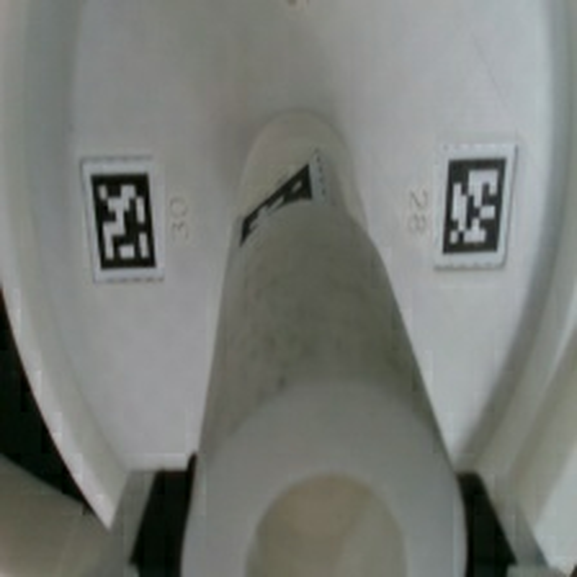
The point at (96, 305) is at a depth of 15.7 centimeters.
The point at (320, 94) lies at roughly 14.1 centimeters from the camera.
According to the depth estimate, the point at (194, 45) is 13.7 centimeters from the camera.
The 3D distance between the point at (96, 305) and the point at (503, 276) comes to 15.5 centimeters.
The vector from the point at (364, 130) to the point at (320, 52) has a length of 2.1 centimeters.
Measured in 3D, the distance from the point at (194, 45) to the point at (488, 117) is 10.2 centimeters.
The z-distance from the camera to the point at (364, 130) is 14.3 centimeters.
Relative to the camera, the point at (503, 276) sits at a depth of 15.4 centimeters.
